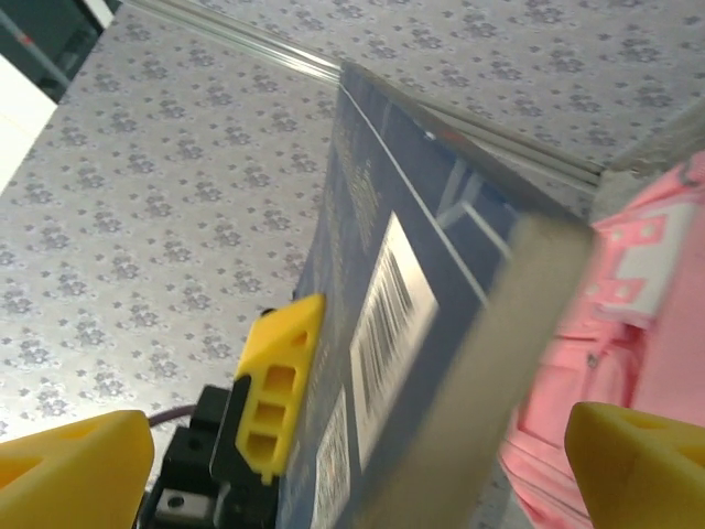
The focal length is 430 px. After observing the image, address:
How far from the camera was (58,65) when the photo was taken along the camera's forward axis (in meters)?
2.330

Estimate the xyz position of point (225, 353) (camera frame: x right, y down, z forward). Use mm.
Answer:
(-202, 139, 671)

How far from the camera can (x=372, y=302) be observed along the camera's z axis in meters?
0.084

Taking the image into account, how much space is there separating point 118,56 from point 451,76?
1.956 feet

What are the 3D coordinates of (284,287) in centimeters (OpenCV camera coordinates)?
(-11.3, 3.8, 69.9)

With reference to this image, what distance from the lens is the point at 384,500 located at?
0.060 metres

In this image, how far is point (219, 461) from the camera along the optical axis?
0.416 feet

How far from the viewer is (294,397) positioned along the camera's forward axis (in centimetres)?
14.1

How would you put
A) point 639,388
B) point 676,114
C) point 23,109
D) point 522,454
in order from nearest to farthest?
point 639,388
point 522,454
point 676,114
point 23,109

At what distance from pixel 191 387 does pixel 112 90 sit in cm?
54.0

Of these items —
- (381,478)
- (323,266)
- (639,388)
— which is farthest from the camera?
(639,388)

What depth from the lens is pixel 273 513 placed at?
0.131 meters

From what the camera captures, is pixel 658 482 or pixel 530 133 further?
pixel 530 133

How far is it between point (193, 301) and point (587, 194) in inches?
27.77

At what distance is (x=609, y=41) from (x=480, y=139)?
26.4cm

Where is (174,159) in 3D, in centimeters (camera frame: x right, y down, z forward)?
(-31.2, -18.1, 74.1)

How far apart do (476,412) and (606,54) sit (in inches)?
25.57

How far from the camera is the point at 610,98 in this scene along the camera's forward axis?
0.608m

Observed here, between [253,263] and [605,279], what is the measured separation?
0.510m

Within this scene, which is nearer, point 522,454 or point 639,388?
point 639,388

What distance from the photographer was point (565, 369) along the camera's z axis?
1.213ft

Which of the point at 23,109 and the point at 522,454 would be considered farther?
the point at 23,109

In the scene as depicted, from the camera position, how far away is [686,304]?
268mm
